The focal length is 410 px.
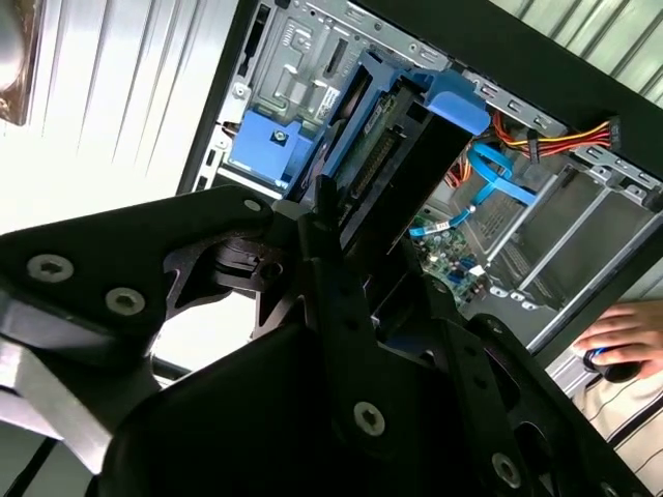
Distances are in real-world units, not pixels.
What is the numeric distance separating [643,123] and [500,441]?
0.942 feet

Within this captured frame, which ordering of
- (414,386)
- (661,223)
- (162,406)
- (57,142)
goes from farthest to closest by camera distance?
(57,142) → (661,223) → (414,386) → (162,406)

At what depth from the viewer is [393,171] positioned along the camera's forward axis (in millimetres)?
121

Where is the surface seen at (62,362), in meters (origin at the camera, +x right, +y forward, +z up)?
(-0.043, 0.065, -0.019)

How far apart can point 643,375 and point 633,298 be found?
107 mm

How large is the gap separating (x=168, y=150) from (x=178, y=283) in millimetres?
424

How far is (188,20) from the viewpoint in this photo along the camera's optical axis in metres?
0.403

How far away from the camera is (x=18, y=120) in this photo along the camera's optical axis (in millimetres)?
445

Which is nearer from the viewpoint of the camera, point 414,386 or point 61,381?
point 61,381

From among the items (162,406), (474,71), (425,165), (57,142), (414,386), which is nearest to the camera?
(162,406)

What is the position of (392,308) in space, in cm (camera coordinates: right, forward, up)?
(2.0, 13.1, -2.0)

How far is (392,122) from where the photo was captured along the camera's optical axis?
130 millimetres

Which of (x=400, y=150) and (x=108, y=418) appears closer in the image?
(x=108, y=418)

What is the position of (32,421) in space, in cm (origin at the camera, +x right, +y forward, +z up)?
(-5.6, 7.6, -3.3)

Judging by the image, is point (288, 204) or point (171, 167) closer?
point (288, 204)

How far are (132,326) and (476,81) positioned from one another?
26.4 centimetres

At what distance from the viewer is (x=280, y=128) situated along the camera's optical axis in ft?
0.916

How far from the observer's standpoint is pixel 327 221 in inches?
4.83

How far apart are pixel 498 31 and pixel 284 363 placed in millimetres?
252

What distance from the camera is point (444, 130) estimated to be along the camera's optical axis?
114mm

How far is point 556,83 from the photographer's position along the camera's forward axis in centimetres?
25.7

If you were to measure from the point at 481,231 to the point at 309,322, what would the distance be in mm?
333

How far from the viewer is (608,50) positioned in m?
0.406
